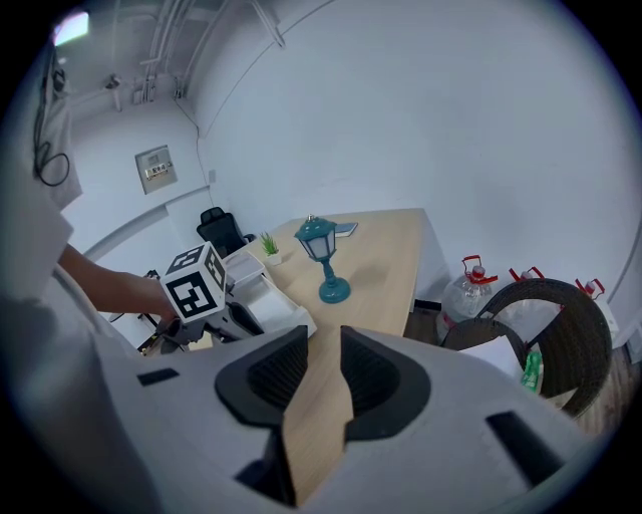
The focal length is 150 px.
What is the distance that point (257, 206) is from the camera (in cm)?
148.8

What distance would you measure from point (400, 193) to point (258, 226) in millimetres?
1501

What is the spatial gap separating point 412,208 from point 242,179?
1.599 m

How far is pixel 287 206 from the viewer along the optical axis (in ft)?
4.069

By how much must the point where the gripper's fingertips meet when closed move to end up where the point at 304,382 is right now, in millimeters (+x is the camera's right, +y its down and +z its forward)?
(-21, 148, 85)

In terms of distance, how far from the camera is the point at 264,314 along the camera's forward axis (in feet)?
1.092

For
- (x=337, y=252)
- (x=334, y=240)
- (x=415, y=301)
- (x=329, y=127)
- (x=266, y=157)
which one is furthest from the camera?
(x=266, y=157)

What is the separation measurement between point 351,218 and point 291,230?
1.261 ft

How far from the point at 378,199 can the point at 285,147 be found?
76.2 cm

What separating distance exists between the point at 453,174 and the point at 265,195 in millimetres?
1417

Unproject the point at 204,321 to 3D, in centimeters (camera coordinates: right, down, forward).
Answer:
(-16.0, 9.3, 16.4)

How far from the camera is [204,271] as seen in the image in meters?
0.153

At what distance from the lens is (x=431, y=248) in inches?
29.82

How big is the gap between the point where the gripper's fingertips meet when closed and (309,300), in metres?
0.258

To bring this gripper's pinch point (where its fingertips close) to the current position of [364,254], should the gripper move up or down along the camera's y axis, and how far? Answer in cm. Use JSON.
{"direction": "up", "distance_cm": 4.9}

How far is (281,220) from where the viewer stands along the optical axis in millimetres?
1375

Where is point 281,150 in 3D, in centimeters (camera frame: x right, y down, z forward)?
(-30.7, -76.8, 98.1)

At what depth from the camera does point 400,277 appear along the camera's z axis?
0.335m

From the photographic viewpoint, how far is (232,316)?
218 mm

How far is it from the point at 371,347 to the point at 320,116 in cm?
106.7

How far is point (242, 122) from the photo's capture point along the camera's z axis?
1024 mm

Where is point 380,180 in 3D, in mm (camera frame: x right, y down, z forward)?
(314, -394, 743)

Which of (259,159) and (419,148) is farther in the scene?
(259,159)

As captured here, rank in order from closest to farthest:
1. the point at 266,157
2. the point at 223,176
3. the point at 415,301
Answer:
1. the point at 415,301
2. the point at 266,157
3. the point at 223,176

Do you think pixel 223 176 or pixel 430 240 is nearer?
pixel 430 240

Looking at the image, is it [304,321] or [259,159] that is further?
[259,159]

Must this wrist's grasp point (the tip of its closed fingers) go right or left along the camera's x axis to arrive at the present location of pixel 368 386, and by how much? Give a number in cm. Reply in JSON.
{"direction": "right", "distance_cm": 3.4}
